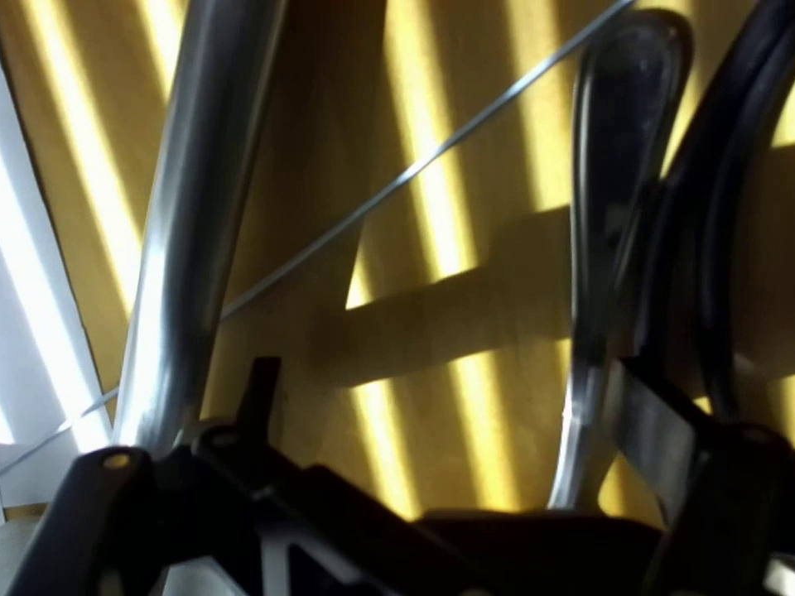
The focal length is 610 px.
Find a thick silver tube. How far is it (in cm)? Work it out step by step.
Location: (197, 207)
Edge pixels: (148, 211), (238, 231)
Size in the image = √((238 − 148)² + (231 − 211)²) = 92 px
True size ≈ 2.0 cm
Distance = focal length × true size ÷ size in the image = 610 × 2.0 ÷ 92 = 13.3 cm
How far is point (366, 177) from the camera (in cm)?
15.4
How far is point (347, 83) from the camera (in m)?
0.149
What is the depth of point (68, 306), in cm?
17.1
